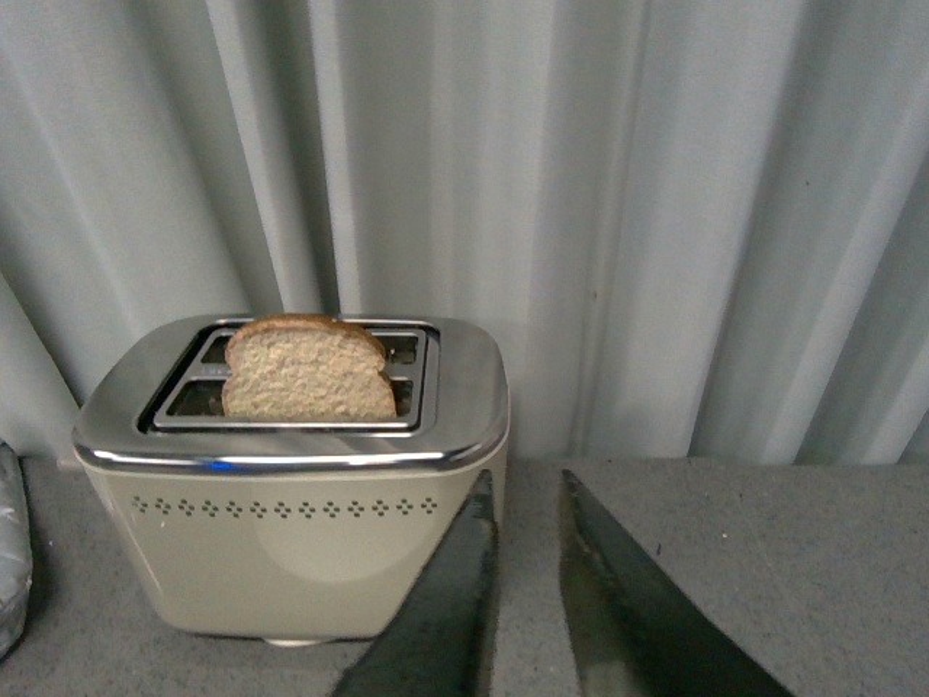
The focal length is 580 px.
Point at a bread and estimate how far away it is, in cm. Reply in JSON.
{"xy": [308, 372], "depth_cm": 33.8}
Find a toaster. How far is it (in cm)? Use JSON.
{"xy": [289, 479], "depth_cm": 30.3}
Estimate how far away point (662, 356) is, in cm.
51.9
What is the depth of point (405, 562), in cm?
34.8
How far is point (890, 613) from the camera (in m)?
0.425
